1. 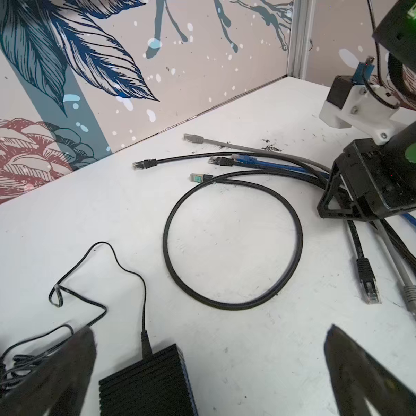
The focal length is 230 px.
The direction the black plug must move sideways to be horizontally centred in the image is left.
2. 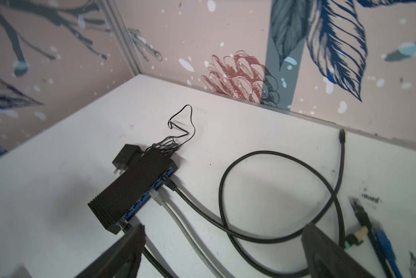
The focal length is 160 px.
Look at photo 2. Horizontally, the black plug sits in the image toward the left.
